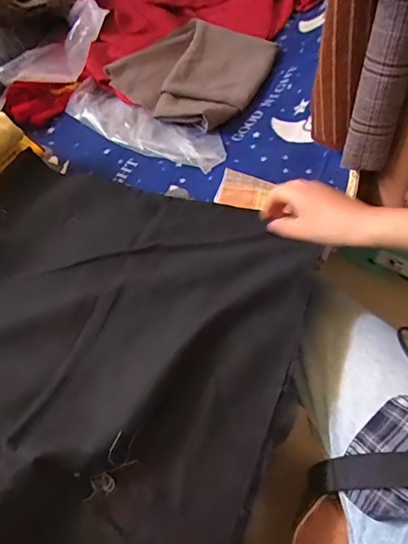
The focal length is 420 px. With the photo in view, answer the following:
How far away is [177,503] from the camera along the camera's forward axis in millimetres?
408

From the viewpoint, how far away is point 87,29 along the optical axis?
30.05 inches

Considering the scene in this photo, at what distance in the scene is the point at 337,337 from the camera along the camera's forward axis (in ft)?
1.697

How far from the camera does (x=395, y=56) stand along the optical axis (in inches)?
19.07

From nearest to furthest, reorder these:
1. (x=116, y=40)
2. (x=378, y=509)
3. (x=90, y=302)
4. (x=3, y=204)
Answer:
1. (x=378, y=509)
2. (x=90, y=302)
3. (x=3, y=204)
4. (x=116, y=40)

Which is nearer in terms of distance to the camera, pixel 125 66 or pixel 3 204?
pixel 3 204

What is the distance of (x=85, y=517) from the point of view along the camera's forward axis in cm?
38.5

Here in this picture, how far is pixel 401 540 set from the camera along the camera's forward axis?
0.371 metres

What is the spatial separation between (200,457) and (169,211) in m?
0.337

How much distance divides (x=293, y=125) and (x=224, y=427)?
0.534 m

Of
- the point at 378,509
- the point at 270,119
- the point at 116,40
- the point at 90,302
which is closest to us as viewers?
the point at 378,509

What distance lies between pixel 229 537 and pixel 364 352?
0.244m

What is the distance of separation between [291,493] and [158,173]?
636 mm

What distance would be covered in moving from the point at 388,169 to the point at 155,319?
1.475 ft

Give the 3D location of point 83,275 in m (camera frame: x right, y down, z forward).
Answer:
(-0.149, 0.005, 0.526)

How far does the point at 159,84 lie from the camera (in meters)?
0.832

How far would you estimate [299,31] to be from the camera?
0.923 m

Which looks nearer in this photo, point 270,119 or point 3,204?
point 3,204

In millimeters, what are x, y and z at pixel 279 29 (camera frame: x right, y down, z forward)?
(170, -545, 954)

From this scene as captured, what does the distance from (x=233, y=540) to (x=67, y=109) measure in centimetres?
75.2

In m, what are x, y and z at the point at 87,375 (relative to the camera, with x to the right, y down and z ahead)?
(-0.122, 0.109, 0.445)

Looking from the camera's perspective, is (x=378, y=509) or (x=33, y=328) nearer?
(x=378, y=509)

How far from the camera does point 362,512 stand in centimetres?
41.0
